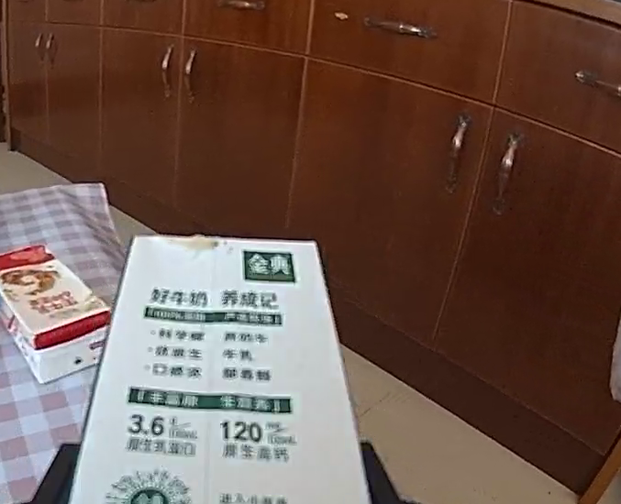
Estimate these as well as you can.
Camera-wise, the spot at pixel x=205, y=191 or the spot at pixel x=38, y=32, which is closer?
That would be the spot at pixel x=205, y=191.
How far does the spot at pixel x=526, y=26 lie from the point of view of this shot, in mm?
745 mm, roughly.
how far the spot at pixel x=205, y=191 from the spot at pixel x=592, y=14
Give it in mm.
They're about 941 mm apart.
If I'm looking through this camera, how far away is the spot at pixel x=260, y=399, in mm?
105 mm, roughly.
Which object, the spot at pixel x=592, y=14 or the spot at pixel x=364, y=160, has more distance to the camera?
That's the spot at pixel x=364, y=160.
